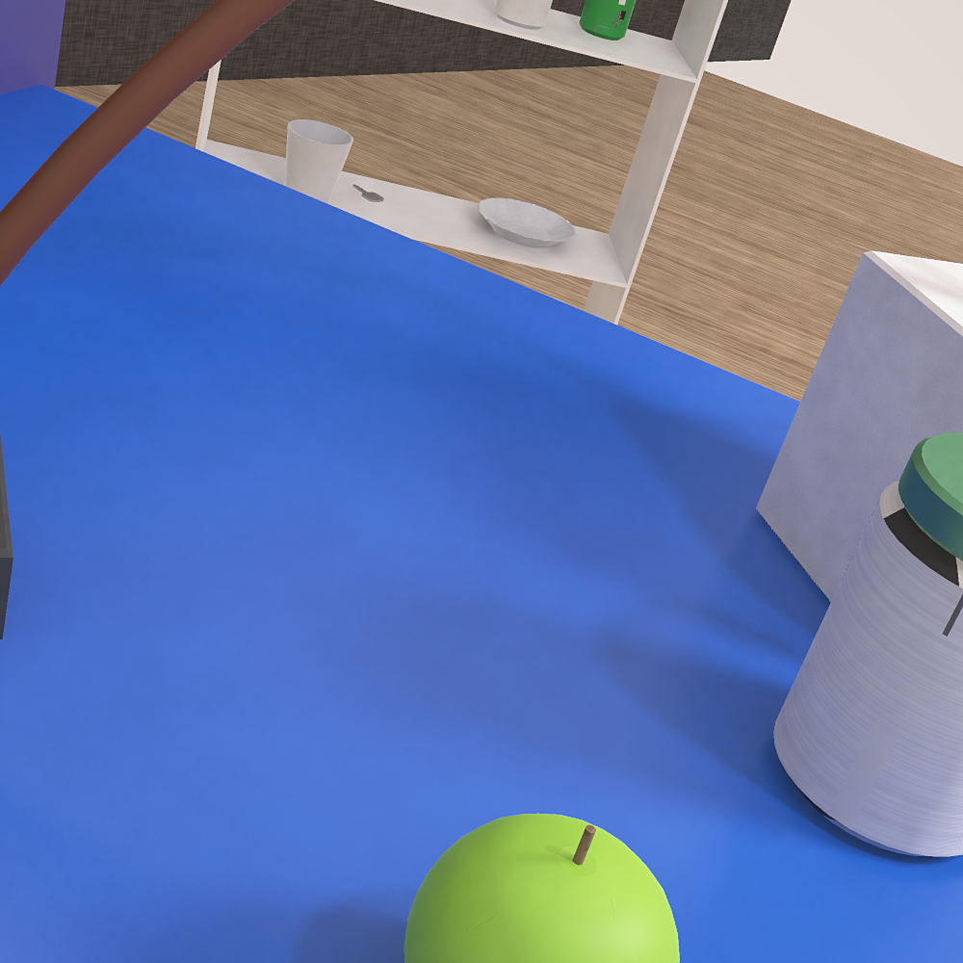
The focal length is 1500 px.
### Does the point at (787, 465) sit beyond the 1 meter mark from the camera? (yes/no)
No.

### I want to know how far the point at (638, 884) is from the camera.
0.346 meters.

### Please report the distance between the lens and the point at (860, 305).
0.589 meters.

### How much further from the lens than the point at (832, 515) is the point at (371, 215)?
1.488 meters.

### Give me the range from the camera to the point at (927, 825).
0.461 meters.

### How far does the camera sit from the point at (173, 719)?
0.438 meters.

